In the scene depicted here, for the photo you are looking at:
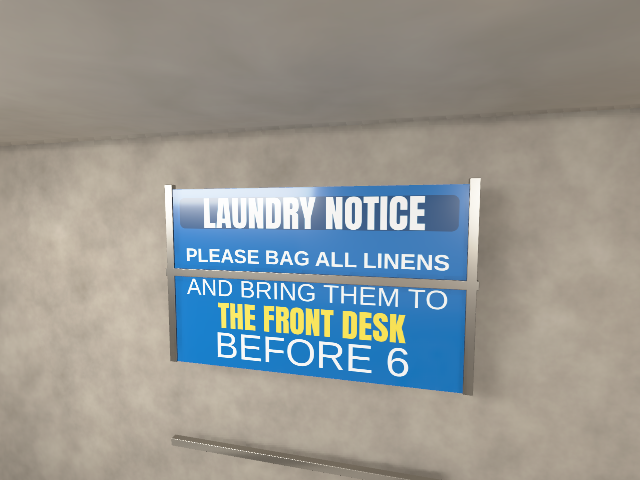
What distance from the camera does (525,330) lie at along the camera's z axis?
52.37 inches

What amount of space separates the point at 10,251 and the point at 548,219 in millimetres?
2720

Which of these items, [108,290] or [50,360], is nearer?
[108,290]

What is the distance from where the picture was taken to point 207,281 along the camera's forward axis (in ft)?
4.808

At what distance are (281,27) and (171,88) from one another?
499 mm

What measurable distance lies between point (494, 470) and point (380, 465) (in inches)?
18.55

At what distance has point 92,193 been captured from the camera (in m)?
1.755

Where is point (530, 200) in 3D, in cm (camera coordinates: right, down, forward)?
(81.3, -15.3, 129.3)

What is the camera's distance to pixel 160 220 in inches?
65.87

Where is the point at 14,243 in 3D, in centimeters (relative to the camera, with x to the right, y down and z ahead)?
(-173.4, 2.0, 190.0)

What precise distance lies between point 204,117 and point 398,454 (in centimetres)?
165.0

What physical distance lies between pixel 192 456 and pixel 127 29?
1886 mm

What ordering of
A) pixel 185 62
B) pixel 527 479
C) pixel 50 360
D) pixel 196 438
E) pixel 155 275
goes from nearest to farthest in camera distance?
pixel 185 62, pixel 527 479, pixel 196 438, pixel 155 275, pixel 50 360

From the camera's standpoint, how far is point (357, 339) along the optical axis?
133.1cm

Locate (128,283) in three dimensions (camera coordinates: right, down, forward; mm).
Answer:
(-997, 227, 1744)

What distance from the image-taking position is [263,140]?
1521 mm

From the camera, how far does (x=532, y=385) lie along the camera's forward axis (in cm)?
133.9

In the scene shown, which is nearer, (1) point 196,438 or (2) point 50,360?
(1) point 196,438

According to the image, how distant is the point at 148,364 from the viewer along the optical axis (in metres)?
1.751

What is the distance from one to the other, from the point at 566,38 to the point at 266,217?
1.058 metres

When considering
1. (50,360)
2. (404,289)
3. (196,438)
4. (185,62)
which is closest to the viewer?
(185,62)

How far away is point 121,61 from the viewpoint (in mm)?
839
